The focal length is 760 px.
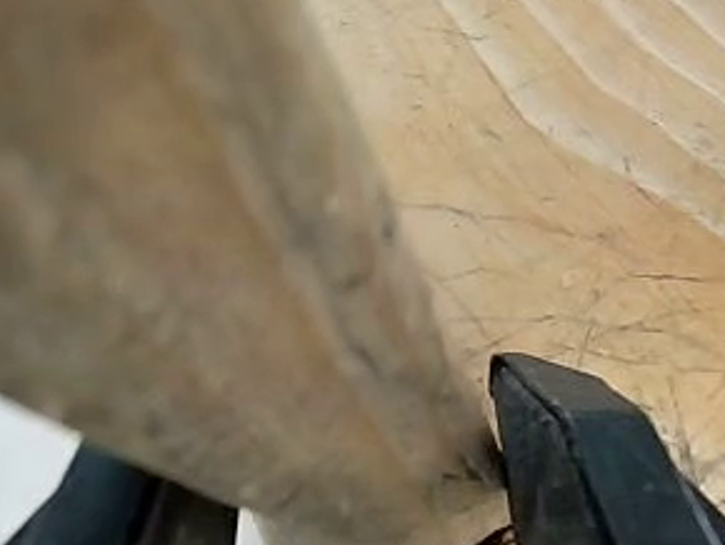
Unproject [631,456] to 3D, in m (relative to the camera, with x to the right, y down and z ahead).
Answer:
(0.023, 0.016, 0.065)

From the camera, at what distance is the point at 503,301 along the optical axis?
0.434 feet

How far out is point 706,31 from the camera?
0.176 m

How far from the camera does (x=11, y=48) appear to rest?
45 mm

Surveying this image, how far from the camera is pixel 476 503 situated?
0.088 metres

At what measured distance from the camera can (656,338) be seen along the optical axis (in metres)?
0.125

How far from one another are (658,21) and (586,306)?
86 mm

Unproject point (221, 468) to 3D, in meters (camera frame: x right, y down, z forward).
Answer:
(-0.012, 0.017, 0.065)

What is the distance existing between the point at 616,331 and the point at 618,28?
3.44 inches

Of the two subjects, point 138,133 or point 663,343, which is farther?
point 663,343

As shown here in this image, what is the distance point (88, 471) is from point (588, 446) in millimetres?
44

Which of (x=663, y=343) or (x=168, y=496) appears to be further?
(x=663, y=343)

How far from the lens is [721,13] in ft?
0.587

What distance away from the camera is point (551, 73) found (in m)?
0.175

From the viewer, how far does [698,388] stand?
119 millimetres

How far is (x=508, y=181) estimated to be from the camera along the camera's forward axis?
0.497 ft

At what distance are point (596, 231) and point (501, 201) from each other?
0.019 metres

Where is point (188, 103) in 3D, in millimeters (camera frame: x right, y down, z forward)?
(-12, -11, 53)

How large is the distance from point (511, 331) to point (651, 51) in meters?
0.084

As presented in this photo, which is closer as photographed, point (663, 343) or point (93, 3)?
point (93, 3)
